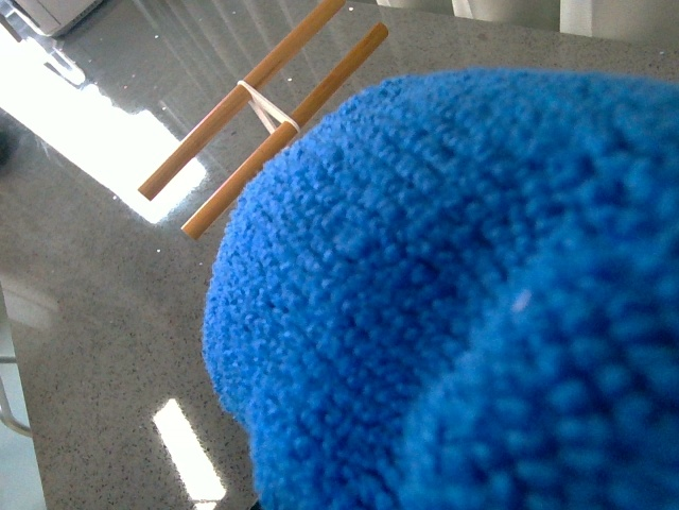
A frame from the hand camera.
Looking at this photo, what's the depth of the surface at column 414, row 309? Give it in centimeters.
In this image, the depth of the surface at column 414, row 309 is roughly 6.2 centimeters.
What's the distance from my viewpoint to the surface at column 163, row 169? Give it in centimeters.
Measured from the camera, the surface at column 163, row 169 is 32.8 centimeters away.
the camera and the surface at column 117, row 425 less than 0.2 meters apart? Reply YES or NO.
NO.
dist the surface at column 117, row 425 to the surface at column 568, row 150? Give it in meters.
The segment joining the surface at column 117, row 425 and the surface at column 568, row 150 has a length of 0.446 meters.
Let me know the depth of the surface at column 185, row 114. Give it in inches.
From the viewpoint of this photo, the surface at column 185, row 114 is 26.4 inches away.
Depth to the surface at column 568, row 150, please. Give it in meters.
The distance from the camera to the surface at column 568, row 150 is 0.055 meters.
